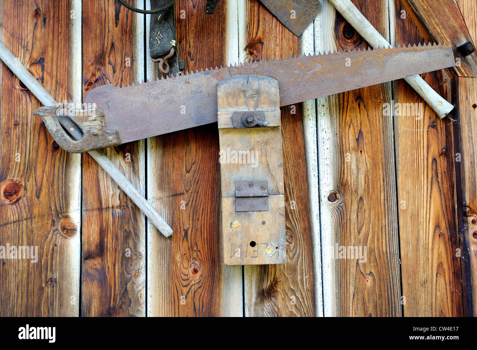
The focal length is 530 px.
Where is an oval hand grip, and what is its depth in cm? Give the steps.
Pixel: (86, 126)
Endpoints: (33, 114), (120, 142)
Size in pixels = √((120 - 33)² + (142 - 114)²) = 91 px
Real size ≈ 21.1 cm
Depth = focal length · real size / size in pixels = 530 · 21.1 / 91 = 122.9 cm
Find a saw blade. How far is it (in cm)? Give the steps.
Pixel: (291, 78)
Endpoints: (85, 101), (451, 52)
Size in pixels = √((451 - 85)² + (101 - 52)²) = 369 px
Real size ≈ 86.5 cm
Depth = focal length · real size / size in pixels = 530 · 86.5 / 369 = 124.2 cm
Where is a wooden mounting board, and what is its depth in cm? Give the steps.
Pixel: (251, 166)
Endpoints: (247, 75), (255, 264)
Size in pixels = √((255 - 247)² + (264 - 75)²) = 189 px
Real size ≈ 43.0 cm
Depth = focal length · real size / size in pixels = 530 · 43.0 / 189 = 120.6 cm
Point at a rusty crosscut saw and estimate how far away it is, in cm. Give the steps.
Pixel: (237, 124)
Endpoints: (63, 147), (452, 64)
Size in pixels = √((452 - 63)² + (147 - 64)²) = 398 px
Real size ≈ 92.1 cm
Depth = focal length · real size / size in pixels = 530 · 92.1 / 398 = 122.6 cm
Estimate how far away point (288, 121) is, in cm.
130.7
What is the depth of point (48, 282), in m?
1.268
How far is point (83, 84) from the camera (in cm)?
130.5
